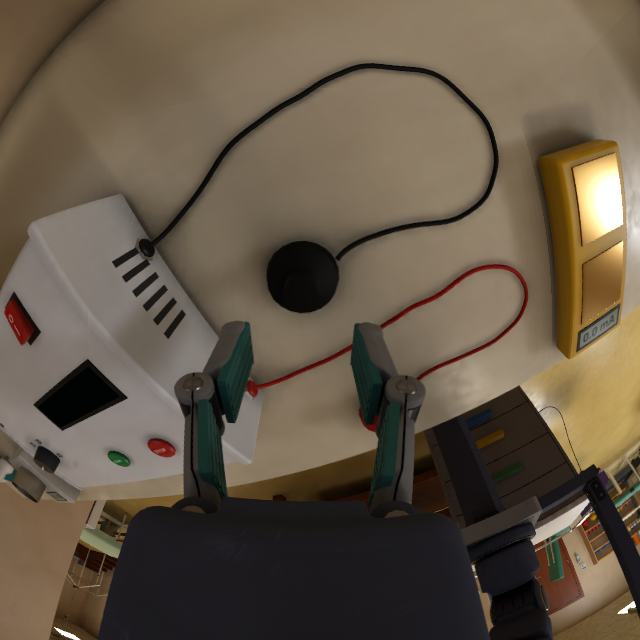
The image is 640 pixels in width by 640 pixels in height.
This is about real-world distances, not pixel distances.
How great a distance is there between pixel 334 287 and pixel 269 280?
48 mm

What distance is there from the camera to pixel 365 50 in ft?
0.47

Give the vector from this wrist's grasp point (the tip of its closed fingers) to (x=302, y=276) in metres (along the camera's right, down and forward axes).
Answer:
(-0.003, -0.046, 0.054)

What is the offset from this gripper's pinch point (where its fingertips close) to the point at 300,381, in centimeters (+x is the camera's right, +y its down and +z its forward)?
(-1.0, 4.1, 14.5)

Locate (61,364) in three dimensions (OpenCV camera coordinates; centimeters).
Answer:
(-17.6, 3.0, 14.5)

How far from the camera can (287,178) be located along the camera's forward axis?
19.1 centimetres

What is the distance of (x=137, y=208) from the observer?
0.19m

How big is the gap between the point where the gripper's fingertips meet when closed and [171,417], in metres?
0.11

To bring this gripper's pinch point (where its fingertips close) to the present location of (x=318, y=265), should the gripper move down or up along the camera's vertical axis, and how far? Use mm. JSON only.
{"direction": "up", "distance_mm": 56}

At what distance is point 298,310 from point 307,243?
50 mm

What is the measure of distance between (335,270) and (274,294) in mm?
48

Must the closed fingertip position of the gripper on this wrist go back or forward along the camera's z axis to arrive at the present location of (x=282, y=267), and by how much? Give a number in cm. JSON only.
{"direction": "forward", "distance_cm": 6.8}

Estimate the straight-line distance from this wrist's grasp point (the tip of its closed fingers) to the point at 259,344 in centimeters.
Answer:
13.1

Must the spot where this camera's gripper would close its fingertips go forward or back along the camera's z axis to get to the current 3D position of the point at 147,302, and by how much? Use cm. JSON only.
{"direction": "forward", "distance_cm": 4.0}

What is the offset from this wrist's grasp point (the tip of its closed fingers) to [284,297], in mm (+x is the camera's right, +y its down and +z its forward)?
(-14, -32, 55)

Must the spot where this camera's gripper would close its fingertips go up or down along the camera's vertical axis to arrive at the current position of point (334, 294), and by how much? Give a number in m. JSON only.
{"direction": "up", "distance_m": 0.037}

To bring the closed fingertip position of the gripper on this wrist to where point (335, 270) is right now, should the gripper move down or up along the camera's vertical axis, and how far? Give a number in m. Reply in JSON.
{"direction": "up", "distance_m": 0.053}

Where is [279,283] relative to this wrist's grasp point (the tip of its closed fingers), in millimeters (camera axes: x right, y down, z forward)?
(-20, -44, 72)

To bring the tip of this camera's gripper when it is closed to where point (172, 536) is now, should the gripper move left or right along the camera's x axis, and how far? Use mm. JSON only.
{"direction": "left", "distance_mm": 19}

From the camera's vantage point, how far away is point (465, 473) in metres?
0.56
